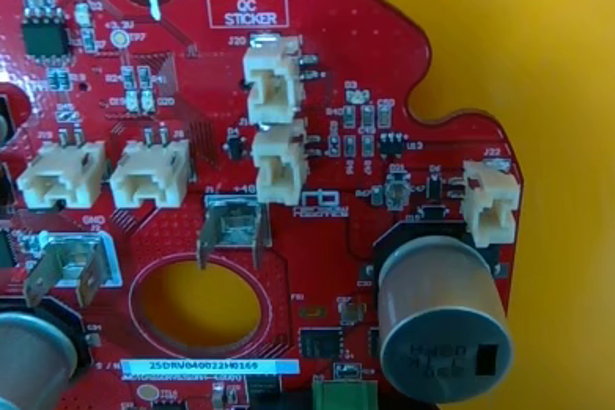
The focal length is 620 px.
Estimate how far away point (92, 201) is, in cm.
7.9
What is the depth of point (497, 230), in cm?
8.0
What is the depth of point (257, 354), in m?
0.095
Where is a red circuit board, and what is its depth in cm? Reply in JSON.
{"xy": [197, 44], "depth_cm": 7.5}
